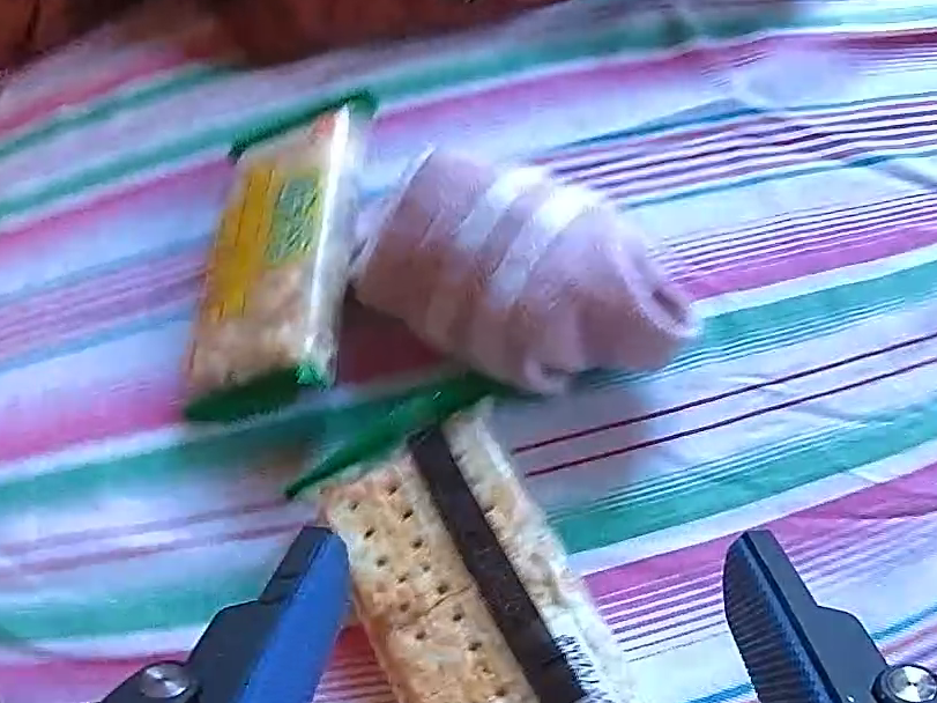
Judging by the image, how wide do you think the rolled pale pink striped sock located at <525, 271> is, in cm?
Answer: 5.5 cm
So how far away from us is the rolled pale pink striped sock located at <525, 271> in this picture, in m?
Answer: 0.174 m
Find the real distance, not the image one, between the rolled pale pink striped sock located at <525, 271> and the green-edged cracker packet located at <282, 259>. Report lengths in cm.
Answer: 7.4 cm
